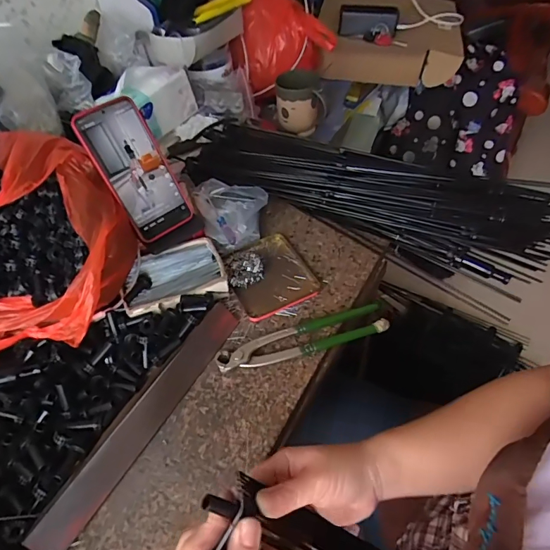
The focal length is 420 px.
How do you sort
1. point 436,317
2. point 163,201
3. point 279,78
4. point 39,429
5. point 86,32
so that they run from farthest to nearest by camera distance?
point 436,317, point 279,78, point 86,32, point 163,201, point 39,429

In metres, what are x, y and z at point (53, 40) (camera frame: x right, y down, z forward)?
(-0.400, -0.423, 0.749)

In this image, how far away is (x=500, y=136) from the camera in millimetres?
1233

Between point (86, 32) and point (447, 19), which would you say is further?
point (447, 19)

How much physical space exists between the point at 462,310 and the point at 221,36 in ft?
3.632

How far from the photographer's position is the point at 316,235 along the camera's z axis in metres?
0.602

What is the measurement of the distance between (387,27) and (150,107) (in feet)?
2.018

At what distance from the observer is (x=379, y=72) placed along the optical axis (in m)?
0.964

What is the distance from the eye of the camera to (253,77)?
2.954 feet

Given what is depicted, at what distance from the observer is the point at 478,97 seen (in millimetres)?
1197

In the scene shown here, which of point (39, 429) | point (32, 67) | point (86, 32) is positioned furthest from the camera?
point (86, 32)

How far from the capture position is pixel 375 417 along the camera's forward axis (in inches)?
23.00

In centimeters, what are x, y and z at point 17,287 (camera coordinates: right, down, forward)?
(-27.6, 1.4, 44.3)

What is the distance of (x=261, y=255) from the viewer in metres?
0.567

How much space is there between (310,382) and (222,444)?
0.116m

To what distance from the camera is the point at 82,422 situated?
0.424 meters

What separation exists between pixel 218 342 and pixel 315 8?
116.7 cm

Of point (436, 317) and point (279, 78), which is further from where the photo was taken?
point (436, 317)

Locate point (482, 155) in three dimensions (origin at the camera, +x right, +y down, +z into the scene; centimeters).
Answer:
(63.4, -36.6, 128.6)

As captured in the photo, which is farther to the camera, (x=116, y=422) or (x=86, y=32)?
(x=86, y=32)

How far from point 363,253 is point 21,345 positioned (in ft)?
1.404

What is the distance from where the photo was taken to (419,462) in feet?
1.115

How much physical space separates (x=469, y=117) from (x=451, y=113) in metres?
0.054
